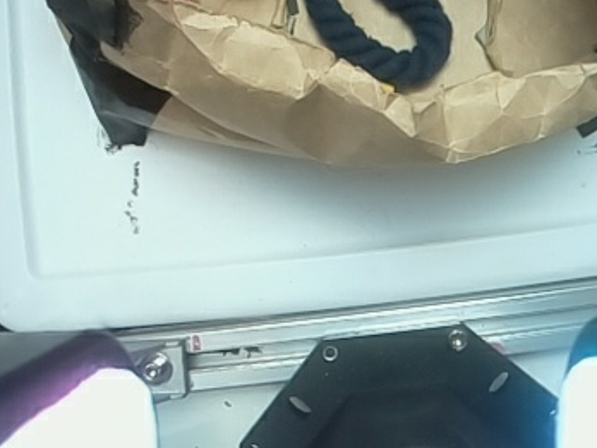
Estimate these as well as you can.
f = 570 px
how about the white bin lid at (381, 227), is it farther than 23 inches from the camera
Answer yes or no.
No
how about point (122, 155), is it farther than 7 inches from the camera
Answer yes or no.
Yes
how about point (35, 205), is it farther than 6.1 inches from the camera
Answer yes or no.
Yes
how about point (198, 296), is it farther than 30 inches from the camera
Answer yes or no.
No
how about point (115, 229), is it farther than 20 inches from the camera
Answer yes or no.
No
